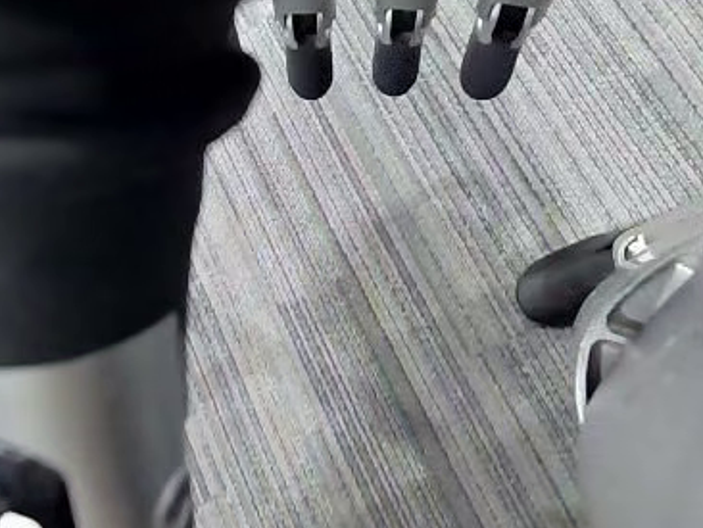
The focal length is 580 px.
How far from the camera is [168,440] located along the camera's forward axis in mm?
90

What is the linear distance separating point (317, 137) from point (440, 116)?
134 millimetres

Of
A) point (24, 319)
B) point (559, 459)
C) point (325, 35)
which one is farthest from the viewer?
point (559, 459)

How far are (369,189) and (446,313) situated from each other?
0.494ft

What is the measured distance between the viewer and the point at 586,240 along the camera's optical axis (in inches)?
20.61

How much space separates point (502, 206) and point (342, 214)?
0.532ft

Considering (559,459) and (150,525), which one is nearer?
(150,525)

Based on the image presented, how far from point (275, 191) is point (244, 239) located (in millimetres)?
65

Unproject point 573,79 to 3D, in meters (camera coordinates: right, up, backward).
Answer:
(0.217, 0.182, -0.579)

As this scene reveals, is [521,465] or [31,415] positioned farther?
[521,465]

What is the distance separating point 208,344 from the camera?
2.146 feet

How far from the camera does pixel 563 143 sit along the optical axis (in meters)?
0.578

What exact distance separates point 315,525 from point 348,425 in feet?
0.340

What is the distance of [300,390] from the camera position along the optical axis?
0.625m

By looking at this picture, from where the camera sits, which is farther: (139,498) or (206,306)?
(206,306)

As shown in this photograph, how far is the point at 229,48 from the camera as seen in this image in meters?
0.058

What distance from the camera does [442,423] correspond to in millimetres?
588

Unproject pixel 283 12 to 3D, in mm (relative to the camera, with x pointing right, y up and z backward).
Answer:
(-17, 65, -143)

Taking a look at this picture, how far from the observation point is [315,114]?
2.082 feet

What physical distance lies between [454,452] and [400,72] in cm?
47.0

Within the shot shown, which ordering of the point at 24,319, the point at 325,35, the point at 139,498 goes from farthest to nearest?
the point at 325,35 → the point at 139,498 → the point at 24,319

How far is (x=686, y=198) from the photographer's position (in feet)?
1.809

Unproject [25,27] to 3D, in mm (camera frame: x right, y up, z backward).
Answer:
(-27, 19, -44)
